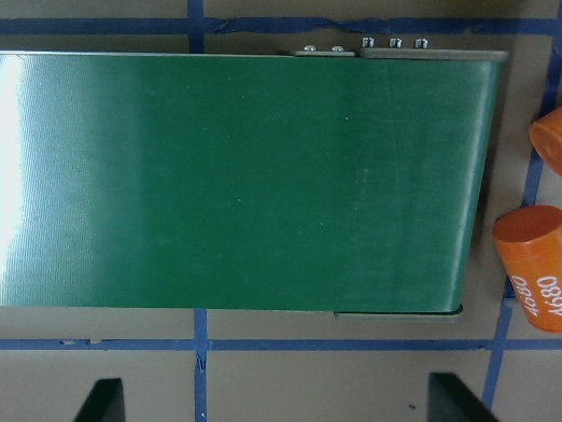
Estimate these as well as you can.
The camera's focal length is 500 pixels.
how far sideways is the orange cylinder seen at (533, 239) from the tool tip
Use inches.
right 7.2 in
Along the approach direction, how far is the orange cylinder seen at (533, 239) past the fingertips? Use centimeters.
17.1 cm
